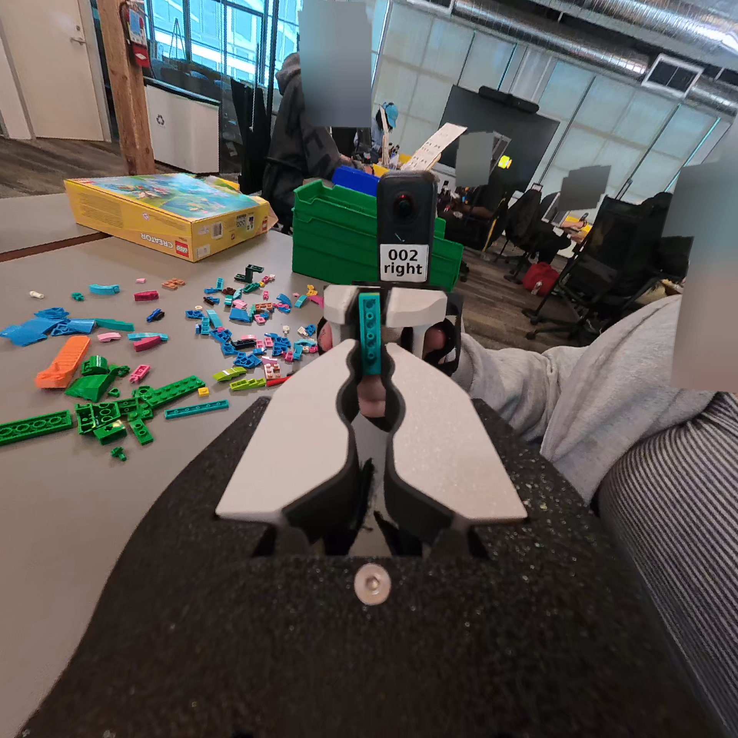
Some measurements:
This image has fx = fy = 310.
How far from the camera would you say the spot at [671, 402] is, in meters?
0.250 m
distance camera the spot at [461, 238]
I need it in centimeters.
342.6 cm
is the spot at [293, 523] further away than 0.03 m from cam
yes
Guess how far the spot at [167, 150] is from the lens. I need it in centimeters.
362.2 cm
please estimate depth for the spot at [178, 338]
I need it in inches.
13.2 in
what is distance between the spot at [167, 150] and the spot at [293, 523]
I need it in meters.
4.989 m
